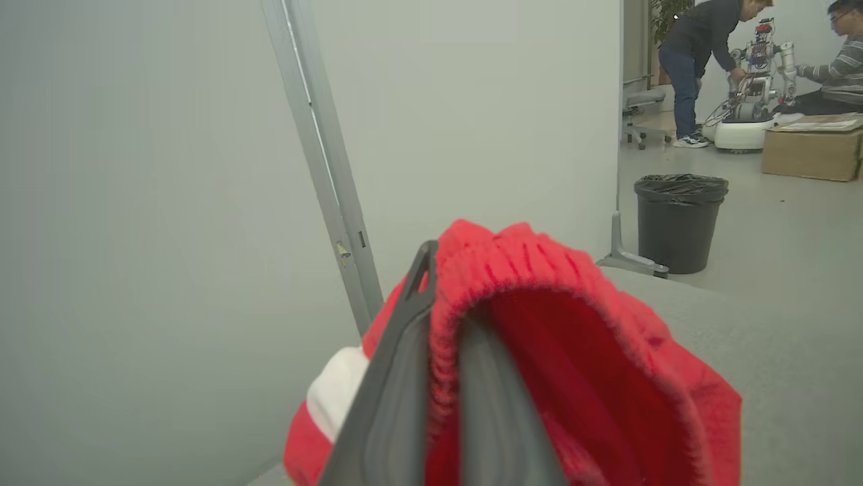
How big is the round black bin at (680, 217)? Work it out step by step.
Real size ≈ 36.4 cm
Edges: (680, 174), (680, 274)
Apparent size = 274 − 174 = 100 px
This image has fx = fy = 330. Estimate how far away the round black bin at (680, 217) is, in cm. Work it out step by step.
Depth = focal length × real size ÷ apparent size = 330 × 36.4 ÷ 100 = 120.1 cm
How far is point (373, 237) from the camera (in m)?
0.680
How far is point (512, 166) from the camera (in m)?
0.868
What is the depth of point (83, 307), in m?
0.429
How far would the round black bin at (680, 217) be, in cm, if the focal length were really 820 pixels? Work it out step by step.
Depth = focal length × real size ÷ apparent size = 820 × 36.4 ÷ 100 = 298.5 cm
